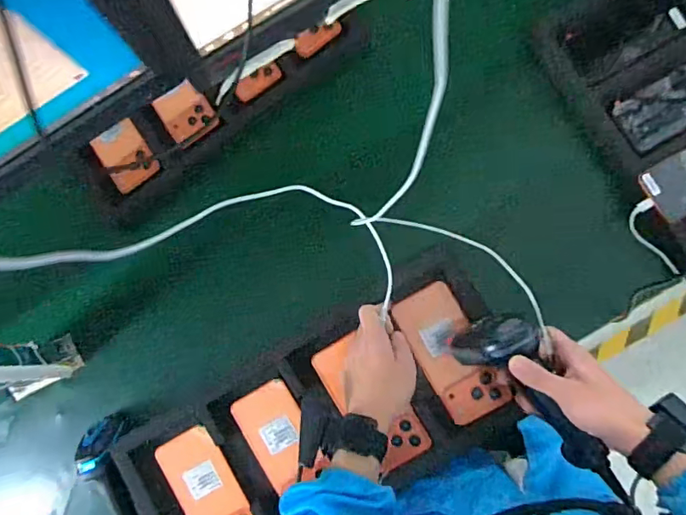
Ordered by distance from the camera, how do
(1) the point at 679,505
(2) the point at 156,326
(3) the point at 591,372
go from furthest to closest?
1. (2) the point at 156,326
2. (3) the point at 591,372
3. (1) the point at 679,505

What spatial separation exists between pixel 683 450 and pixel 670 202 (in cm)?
39.7

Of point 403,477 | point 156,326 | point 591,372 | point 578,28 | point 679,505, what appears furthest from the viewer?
point 578,28

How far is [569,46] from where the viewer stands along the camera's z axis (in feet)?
2.558

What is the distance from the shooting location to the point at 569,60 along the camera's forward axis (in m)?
0.783

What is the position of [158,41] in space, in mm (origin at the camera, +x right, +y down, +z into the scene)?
(-104, -119, 275)

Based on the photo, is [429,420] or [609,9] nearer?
[429,420]

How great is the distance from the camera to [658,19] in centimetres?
78.4

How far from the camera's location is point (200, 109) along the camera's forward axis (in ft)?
2.511

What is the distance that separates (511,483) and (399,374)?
0.566 ft

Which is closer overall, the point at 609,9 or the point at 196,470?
the point at 196,470

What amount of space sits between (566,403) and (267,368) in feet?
1.089

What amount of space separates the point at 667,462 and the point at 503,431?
0.612ft

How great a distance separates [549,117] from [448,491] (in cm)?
56.5

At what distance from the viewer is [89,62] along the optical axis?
263mm

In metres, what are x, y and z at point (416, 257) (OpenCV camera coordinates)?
(0.085, 0.002, 0.630)

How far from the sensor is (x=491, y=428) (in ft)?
2.000

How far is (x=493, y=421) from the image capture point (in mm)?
612

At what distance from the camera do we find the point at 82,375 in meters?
0.769

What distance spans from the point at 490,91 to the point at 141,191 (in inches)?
22.43

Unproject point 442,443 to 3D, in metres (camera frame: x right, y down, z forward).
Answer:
(0.114, 0.221, 0.600)

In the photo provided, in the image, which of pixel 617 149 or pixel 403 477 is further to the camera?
pixel 617 149

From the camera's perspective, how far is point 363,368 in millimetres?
534
